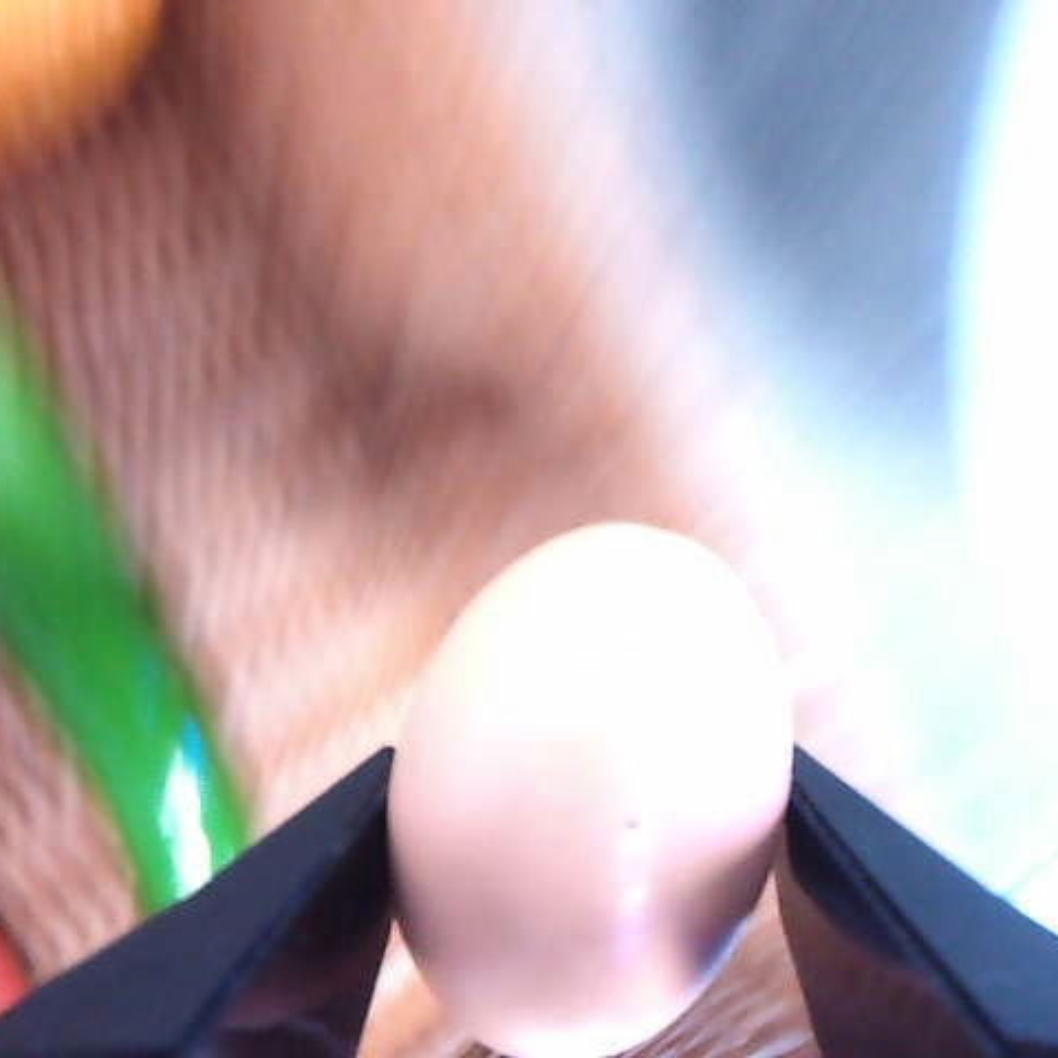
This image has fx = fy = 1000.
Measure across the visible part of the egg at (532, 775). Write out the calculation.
Physical span ≈ 3.9 cm
Endpoints: (404, 735), (772, 851)
Span in the image = √((772 - 404)² + (851 - 735)²) = 386 px
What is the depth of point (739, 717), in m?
0.096
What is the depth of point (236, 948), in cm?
7.9
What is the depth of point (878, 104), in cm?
25.7
